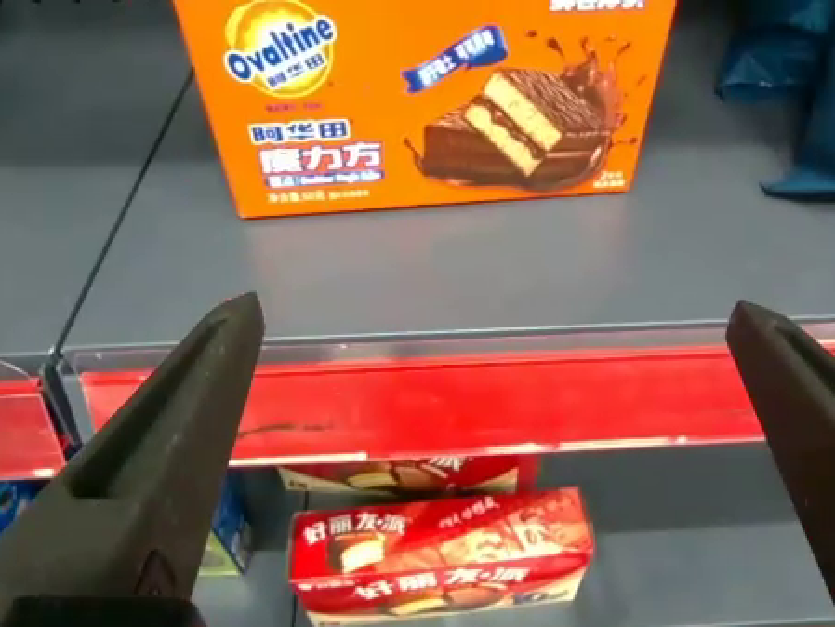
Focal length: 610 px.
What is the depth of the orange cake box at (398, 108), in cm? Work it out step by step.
True size ≈ 17.0 cm
Edge pixels: (207, 108), (648, 108)
Size in pixels = 648 - 207 = 441 px
Distance from the camera = focal length × true size / size in pixels = 610 × 17.0 / 441 = 23.5 cm
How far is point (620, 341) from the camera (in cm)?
21.5
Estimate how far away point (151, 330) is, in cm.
21.9
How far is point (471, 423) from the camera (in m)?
0.22
